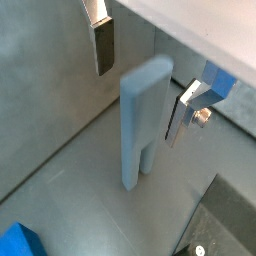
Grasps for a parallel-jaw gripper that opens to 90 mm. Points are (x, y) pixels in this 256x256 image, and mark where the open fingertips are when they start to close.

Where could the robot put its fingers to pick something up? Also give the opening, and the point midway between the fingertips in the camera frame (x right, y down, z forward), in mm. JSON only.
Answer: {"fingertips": [[110, 111], [176, 100]], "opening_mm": 70, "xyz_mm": [20, -18, 160]}

